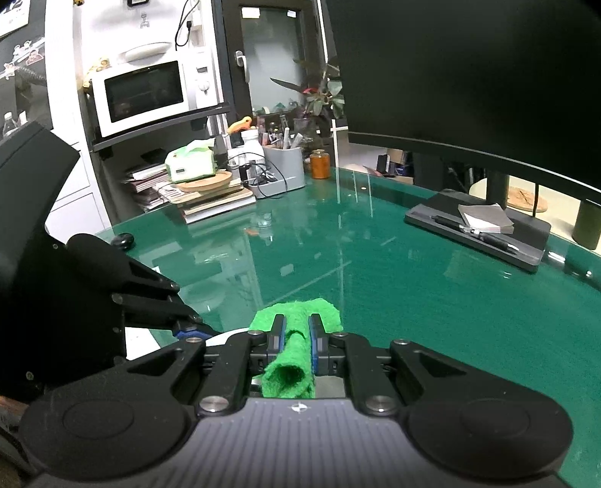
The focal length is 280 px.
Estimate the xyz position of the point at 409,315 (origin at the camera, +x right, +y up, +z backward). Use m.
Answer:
(0.104, -0.067, -0.251)

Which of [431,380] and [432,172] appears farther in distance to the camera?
[432,172]

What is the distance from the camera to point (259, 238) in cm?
42.6

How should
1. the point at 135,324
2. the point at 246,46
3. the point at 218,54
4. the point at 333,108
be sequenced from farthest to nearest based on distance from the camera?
the point at 246,46
the point at 218,54
the point at 333,108
the point at 135,324

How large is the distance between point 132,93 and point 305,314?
3.219ft

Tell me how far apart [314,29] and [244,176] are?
42.30 inches

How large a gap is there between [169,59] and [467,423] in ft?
3.583

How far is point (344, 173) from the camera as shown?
2.278 ft

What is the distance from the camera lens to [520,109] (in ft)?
0.787

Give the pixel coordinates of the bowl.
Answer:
(224,336)

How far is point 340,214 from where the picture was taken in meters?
0.472

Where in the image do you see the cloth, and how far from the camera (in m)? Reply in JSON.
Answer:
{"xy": [296, 312], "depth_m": 0.153}

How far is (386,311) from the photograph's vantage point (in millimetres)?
260

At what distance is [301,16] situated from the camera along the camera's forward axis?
1067 millimetres

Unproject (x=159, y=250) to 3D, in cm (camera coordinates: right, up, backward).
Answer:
(-23.4, -0.9, -43.0)

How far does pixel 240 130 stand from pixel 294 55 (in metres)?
0.898

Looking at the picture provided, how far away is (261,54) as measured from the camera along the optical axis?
3.794 ft

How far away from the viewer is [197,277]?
34.8cm

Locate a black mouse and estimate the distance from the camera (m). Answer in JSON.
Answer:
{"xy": [123, 240], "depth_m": 0.442}

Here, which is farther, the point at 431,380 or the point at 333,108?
the point at 333,108
